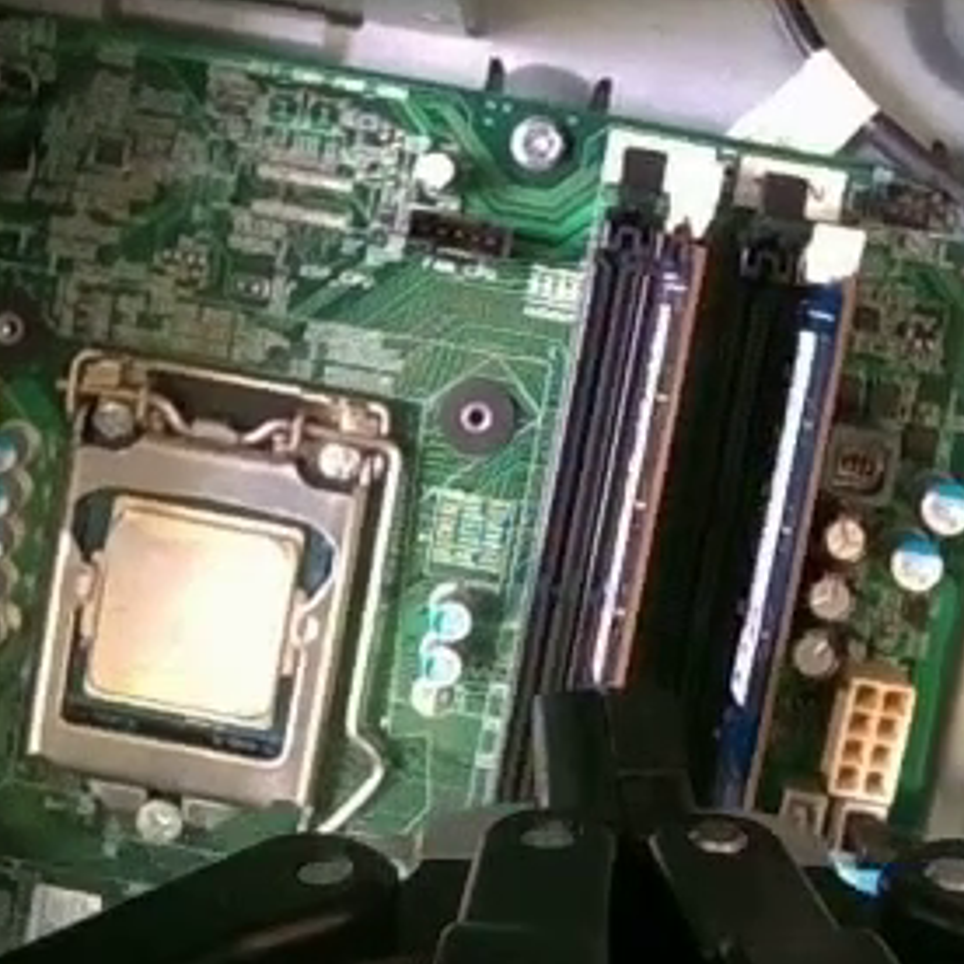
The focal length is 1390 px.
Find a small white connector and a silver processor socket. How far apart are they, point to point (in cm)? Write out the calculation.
Small white connector: pixel (874, 728), depth ≈ 20.7 cm
Silver processor socket: pixel (207, 612), depth ≈ 21.3 cm
Difference across the image ≈ 10.3 cm
Depth difference = 21.3 - 20.7 = 0.6 cm
Straight-line distance = sqrt(difference across the image^2 + depth difference^2) = sqrt(10.3^2 + 0.6^2) = 10.3 cm
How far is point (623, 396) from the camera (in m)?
0.210
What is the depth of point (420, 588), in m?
0.219
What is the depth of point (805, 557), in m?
0.206
